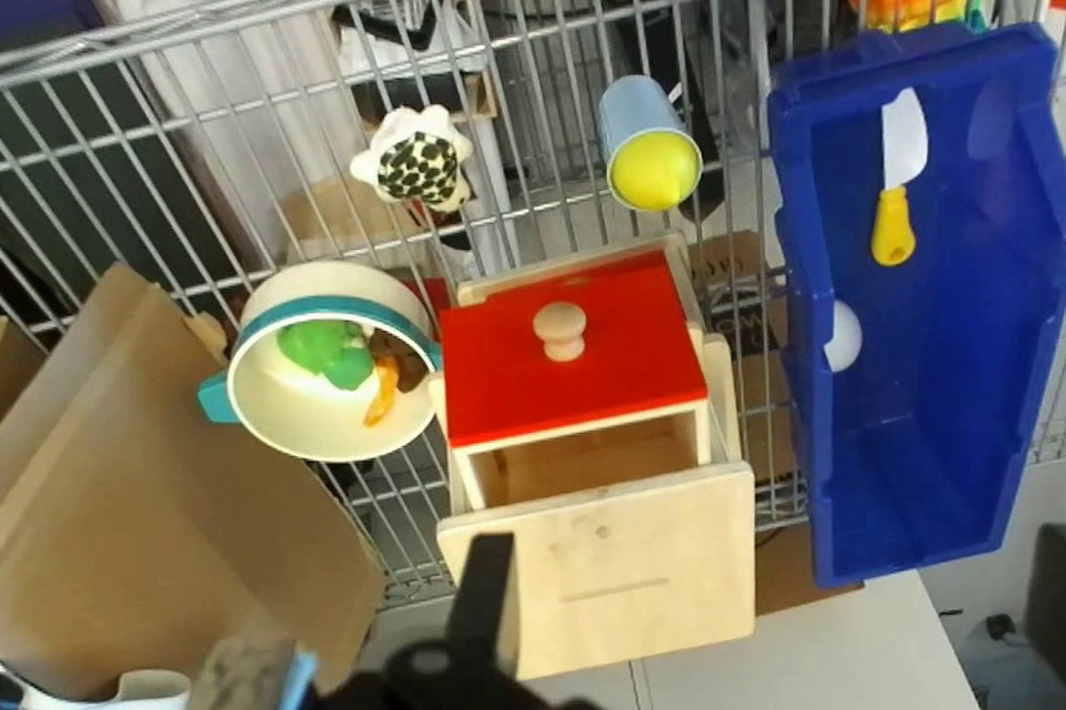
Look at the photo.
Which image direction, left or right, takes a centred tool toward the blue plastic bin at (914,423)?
right

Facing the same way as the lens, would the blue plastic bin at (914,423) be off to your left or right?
right

